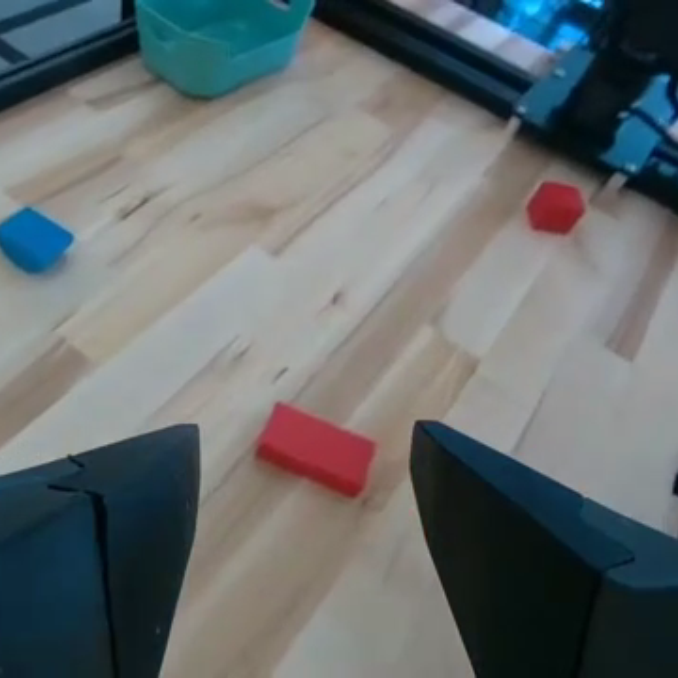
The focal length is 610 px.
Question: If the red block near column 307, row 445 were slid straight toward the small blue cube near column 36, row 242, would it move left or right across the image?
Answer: Left.

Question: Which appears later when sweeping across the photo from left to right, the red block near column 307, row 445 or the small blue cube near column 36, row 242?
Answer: The red block.

